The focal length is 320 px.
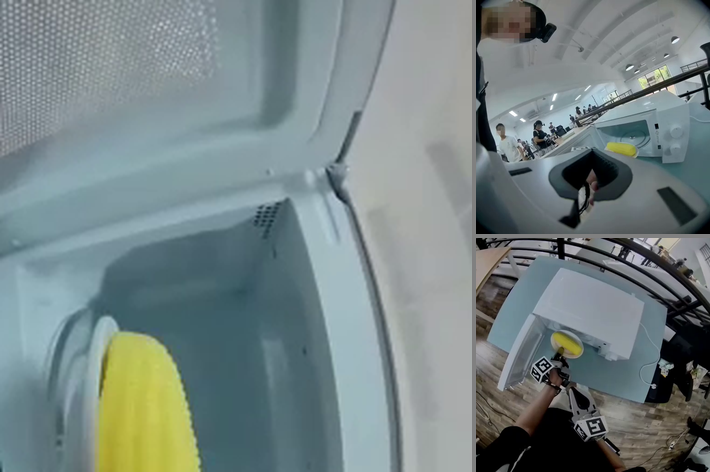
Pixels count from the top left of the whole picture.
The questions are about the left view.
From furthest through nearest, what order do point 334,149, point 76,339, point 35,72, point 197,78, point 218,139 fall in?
point 76,339 → point 334,149 → point 218,139 → point 197,78 → point 35,72

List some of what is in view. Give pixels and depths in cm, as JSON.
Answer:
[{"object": "corn", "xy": [147, 421], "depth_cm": 10.4}]

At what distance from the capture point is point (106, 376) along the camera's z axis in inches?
4.05

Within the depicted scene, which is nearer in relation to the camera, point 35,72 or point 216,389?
point 35,72

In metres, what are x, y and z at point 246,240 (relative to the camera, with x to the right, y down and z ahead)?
(0.008, 0.003, 0.262)

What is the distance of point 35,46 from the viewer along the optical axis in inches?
3.95

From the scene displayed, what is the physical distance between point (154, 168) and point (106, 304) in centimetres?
21.8

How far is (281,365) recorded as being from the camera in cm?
36.5

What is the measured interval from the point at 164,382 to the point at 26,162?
121mm

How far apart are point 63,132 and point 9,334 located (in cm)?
13.0

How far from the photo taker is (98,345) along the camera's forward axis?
106 millimetres

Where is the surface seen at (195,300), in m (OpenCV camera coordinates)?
(-0.048, 0.078, 0.410)

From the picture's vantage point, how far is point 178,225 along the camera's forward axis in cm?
20.3

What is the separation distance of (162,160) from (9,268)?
0.407 ft

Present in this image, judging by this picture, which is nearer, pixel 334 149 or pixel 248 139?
pixel 248 139

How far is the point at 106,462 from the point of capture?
0.085 m

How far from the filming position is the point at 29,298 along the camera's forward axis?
0.606 feet

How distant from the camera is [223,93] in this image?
0.147m
